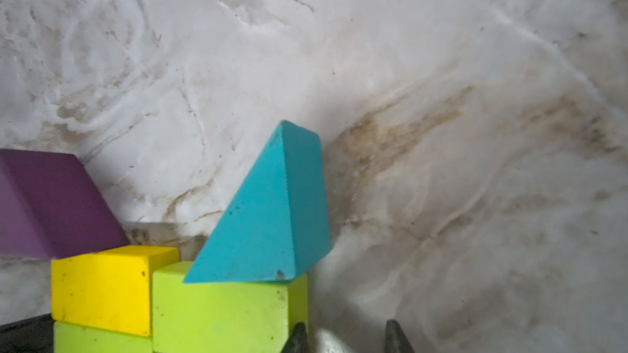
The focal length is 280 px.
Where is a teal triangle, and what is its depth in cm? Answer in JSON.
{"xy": [270, 239], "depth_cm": 7.8}
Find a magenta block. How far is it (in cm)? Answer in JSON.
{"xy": [55, 220], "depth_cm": 11.6}
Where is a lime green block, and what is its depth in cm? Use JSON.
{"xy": [225, 324], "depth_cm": 9.9}
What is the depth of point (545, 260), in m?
0.08
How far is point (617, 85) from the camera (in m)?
0.08
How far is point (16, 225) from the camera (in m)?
0.11
